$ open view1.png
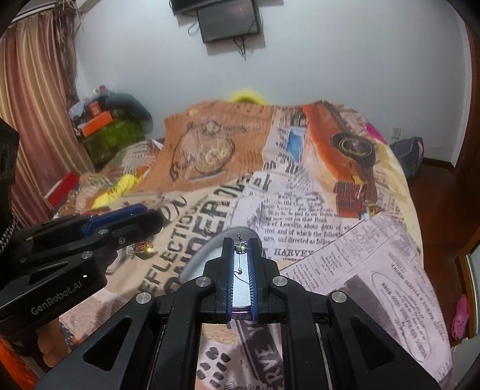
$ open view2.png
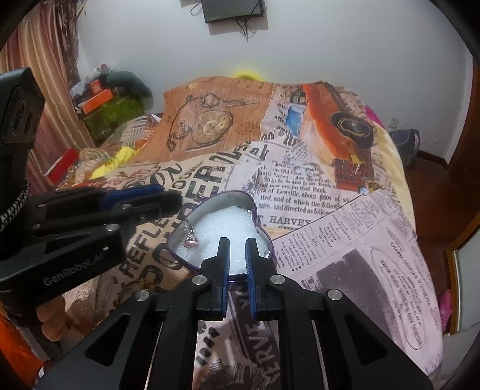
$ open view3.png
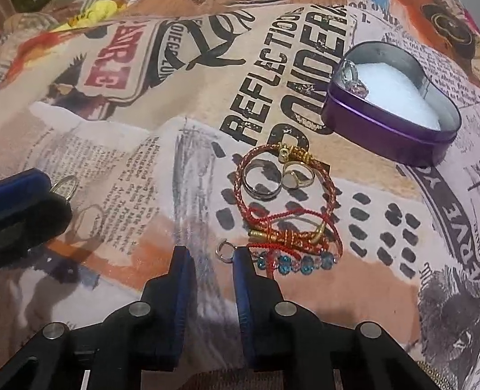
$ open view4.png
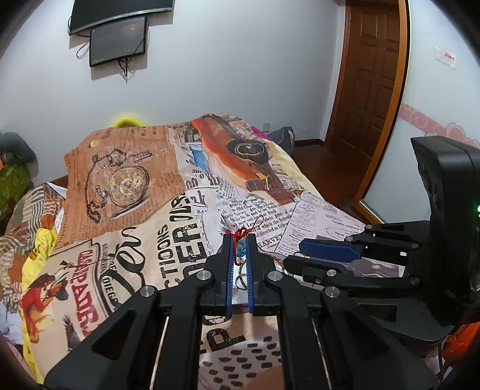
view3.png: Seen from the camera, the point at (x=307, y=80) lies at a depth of 7.8 inches.
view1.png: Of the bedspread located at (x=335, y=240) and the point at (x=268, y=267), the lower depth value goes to the point at (x=268, y=267).
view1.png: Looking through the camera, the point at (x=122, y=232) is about 4.3 inches away.
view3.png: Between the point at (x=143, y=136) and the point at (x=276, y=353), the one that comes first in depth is the point at (x=276, y=353).
